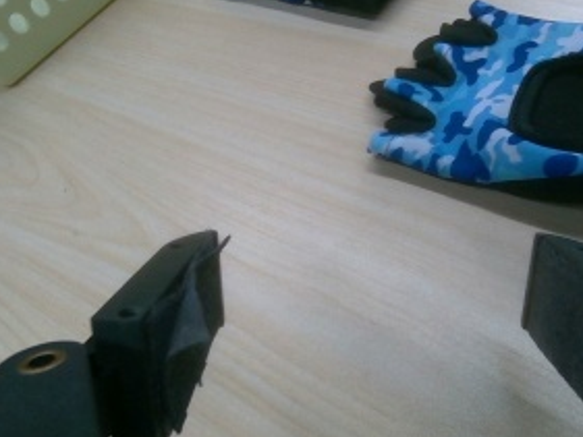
| the blue glove at column 565, row 104 depth | 0.15 meters |
| larger camera distance the spot at pixel column 330, row 206 or the spot at pixel column 546, row 319 | the spot at pixel column 330, row 206 |
| viewer distance to the spot at pixel column 523, row 90 | 0.15 meters |
| the spot at pixel column 90, row 119 depth beyond the spot at pixel column 349, row 394 | 0.11 meters |
| range the blue glove at column 565, row 104 to the spot at pixel column 349, row 394 | 0.12 meters |
| the spot at pixel column 287, row 290 depth | 0.15 meters |
| distance from camera to the spot at pixel column 137, row 129 | 0.22 meters |
